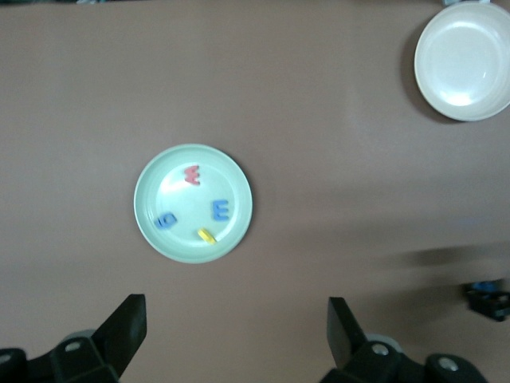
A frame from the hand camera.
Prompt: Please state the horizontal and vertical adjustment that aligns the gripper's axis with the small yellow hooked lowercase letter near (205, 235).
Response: 7.9 cm to the left / 4.1 cm down

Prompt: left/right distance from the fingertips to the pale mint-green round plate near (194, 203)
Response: 10.1 cm to the left

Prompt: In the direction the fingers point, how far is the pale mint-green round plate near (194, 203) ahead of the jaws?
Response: approx. 38.0 cm

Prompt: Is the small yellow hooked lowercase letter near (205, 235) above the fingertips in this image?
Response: yes

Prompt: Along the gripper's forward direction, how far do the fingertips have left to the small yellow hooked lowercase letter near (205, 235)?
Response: approx. 36.8 cm

